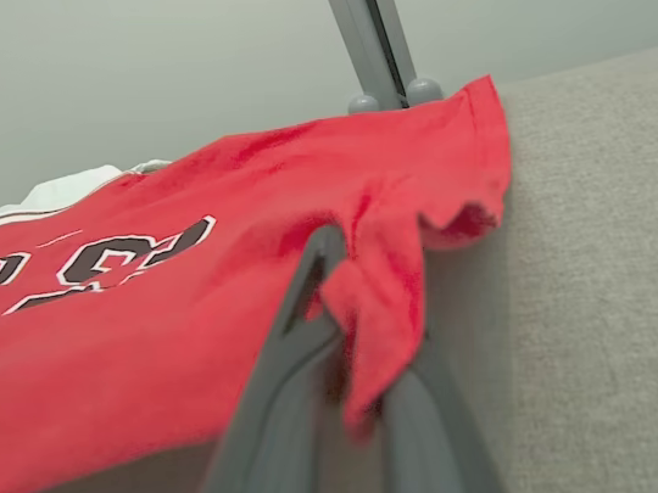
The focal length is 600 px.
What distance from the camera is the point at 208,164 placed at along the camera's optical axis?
363mm

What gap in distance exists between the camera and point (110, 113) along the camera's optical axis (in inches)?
29.60

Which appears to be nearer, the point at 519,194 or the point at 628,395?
the point at 628,395

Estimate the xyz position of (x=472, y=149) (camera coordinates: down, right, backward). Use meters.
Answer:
(-0.049, 0.070, -0.288)

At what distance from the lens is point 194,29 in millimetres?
657

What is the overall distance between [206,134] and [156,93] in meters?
0.076

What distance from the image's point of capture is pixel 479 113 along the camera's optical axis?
0.308m

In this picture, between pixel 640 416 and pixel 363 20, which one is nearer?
pixel 640 416

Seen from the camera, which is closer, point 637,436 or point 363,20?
point 637,436

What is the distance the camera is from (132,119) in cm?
75.4

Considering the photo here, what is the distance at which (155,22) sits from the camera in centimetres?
65.9

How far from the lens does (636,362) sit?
183 mm

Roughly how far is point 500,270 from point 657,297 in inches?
2.23

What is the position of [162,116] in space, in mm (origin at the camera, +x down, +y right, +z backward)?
(-163, -206, -741)

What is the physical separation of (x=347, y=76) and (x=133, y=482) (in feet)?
1.757

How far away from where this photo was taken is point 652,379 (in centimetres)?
17.7

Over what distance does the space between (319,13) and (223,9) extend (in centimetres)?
10.5
